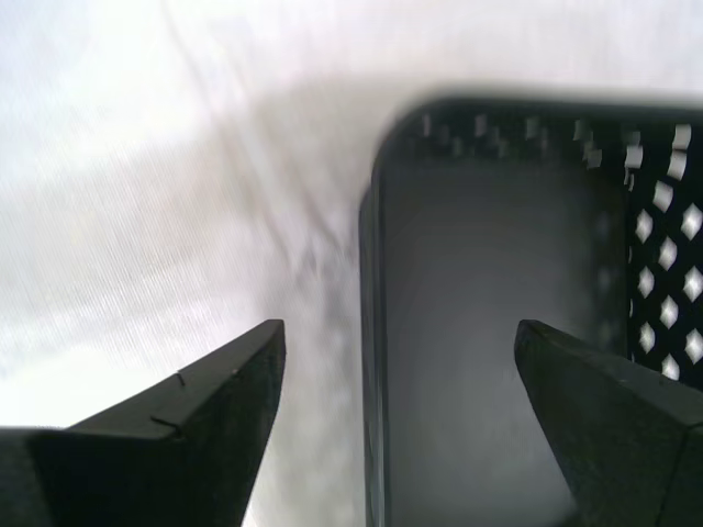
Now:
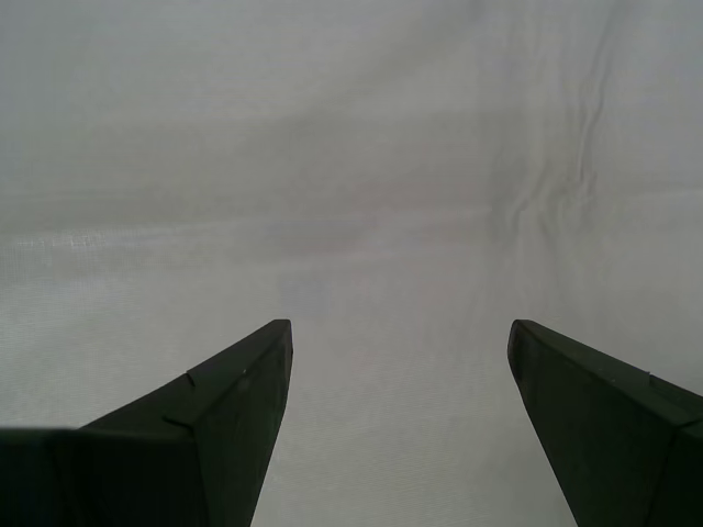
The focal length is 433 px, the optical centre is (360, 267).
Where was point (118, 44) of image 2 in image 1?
out of view
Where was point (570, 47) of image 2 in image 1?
out of view
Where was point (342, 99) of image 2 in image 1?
out of view
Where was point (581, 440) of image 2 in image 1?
on the gripper
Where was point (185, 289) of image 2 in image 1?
out of view
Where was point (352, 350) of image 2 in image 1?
out of view
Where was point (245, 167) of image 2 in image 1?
out of view
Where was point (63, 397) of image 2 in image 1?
out of view
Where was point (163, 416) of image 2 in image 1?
on the gripper
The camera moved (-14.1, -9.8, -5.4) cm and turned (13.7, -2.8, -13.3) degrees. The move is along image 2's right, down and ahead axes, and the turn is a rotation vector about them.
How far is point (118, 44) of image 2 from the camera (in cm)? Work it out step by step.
In image 1: out of view, so can't triangulate
Depth by eye ≈ 22.9 cm
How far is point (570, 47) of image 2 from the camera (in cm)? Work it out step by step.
In image 1: out of view, so can't triangulate
Depth by eye ≈ 28.1 cm
